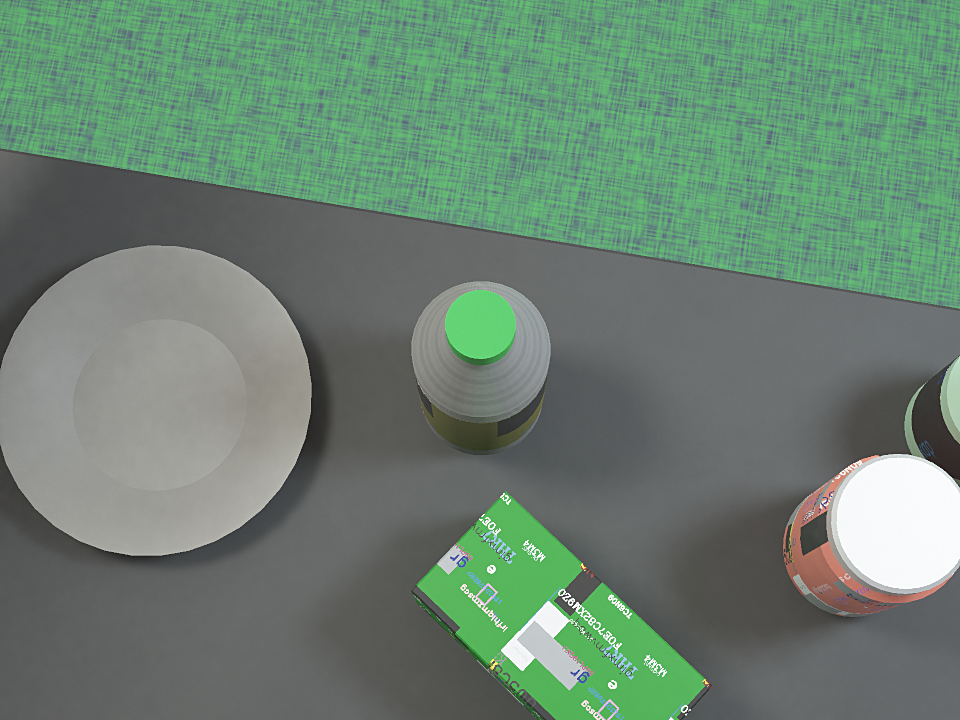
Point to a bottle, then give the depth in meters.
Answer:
(481, 366), 0.741 meters

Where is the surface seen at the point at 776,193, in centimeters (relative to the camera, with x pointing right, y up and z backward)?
(29.2, 16.4, -168.7)

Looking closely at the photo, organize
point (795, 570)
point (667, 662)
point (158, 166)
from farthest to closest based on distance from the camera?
point (158, 166), point (795, 570), point (667, 662)

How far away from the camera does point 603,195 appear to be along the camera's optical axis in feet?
5.536

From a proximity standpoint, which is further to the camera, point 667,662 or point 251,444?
point 251,444

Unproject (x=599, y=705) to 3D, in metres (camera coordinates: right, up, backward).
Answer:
(0.054, -0.155, -0.770)

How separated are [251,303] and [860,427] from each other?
31.6 centimetres

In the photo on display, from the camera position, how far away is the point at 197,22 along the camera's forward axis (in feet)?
5.670

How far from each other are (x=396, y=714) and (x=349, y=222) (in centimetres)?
25.3

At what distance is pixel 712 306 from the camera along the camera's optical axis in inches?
34.85

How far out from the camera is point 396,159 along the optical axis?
5.565 ft

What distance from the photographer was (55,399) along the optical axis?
86.8 cm

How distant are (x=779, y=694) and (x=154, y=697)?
30.8cm

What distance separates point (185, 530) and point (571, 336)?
0.716ft

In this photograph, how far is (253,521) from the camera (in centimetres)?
86.3

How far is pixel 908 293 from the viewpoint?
5.462ft

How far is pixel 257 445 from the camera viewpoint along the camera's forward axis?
33.89 inches

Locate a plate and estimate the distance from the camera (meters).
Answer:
(153, 400), 0.872 meters

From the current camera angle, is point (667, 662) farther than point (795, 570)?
No
